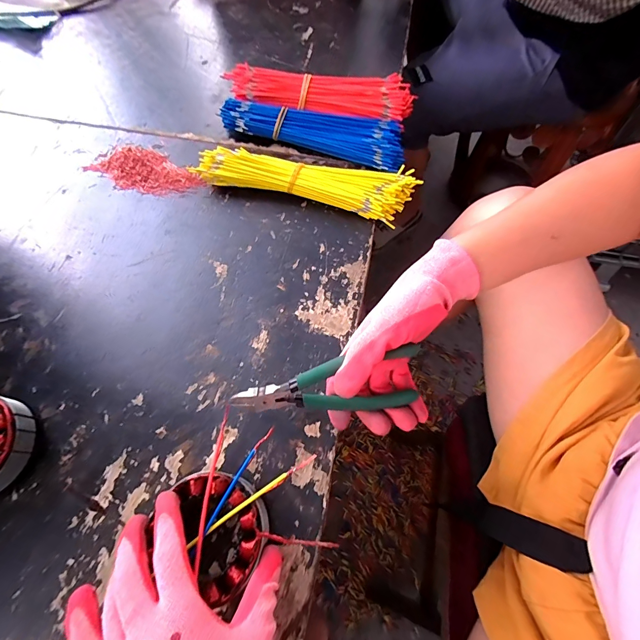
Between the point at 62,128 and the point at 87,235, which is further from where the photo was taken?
the point at 62,128

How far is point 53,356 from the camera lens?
35.9 cm

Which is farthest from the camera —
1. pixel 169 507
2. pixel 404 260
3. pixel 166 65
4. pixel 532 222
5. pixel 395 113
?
pixel 404 260

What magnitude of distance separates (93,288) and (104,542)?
0.255m

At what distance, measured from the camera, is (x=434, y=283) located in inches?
10.19

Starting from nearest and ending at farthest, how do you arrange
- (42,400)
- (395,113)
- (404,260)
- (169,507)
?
(169,507) → (42,400) → (395,113) → (404,260)

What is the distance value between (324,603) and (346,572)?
70 mm

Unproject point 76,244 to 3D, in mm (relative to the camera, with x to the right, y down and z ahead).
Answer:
(-291, -91, 417)

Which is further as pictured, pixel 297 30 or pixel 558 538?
pixel 297 30

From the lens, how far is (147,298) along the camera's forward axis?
1.272 feet

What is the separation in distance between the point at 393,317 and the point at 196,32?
2.204ft

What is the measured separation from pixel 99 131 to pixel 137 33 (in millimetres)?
257

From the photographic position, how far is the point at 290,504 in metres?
0.294

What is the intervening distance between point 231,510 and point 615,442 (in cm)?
36.0

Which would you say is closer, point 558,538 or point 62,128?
point 558,538

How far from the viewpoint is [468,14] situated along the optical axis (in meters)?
0.920

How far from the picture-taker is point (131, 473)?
31.0cm

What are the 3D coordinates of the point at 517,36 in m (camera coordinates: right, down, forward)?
(0.355, -0.509, 0.625)

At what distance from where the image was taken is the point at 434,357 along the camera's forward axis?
36.75 inches

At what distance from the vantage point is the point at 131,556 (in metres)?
0.228

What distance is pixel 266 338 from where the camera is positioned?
1.182 feet

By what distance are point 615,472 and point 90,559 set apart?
0.462m

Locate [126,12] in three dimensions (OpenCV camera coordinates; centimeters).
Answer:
(-35.0, -55.4, 62.8)
